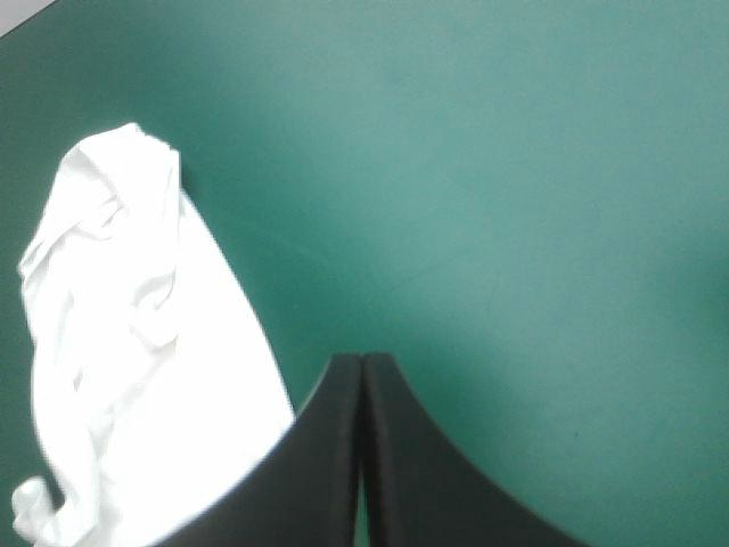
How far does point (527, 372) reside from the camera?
0.328 m

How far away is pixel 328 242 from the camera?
1.183 ft

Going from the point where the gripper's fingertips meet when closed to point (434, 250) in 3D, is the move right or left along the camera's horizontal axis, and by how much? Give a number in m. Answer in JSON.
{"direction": "right", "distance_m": 0.045}

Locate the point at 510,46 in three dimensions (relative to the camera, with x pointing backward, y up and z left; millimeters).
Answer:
(-361, 127, -96)

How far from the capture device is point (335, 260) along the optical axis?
358mm

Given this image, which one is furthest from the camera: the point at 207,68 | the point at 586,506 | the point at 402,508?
the point at 207,68

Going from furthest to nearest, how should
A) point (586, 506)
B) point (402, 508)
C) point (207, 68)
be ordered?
point (207, 68)
point (586, 506)
point (402, 508)

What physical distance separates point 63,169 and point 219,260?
0.128 m

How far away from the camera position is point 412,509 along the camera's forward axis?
2.56 inches

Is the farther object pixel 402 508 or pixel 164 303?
pixel 164 303

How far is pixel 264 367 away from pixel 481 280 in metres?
0.144

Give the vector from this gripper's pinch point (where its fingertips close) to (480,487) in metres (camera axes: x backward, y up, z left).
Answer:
(0.049, 0.001, -0.013)

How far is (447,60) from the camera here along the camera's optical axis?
0.367 metres

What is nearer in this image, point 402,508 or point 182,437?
point 402,508

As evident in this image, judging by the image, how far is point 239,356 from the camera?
0.356m

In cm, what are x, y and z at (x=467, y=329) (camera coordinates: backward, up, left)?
(-33.8, -5.1, -6.5)

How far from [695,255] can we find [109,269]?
0.357 metres

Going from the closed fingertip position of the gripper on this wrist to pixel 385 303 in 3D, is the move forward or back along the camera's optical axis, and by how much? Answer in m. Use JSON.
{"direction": "forward", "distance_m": 0.229}

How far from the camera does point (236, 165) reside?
379 millimetres

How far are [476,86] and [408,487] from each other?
327 millimetres

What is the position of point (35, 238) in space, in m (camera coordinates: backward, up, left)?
(-0.382, 0.005, 0.218)

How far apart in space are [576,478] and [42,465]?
331 millimetres

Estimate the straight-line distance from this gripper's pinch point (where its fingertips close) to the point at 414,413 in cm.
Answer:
3.0

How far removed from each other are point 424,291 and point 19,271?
0.269 metres

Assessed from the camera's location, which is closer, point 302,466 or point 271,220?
point 302,466

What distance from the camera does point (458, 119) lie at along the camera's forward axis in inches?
14.17

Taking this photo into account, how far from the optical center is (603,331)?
325mm
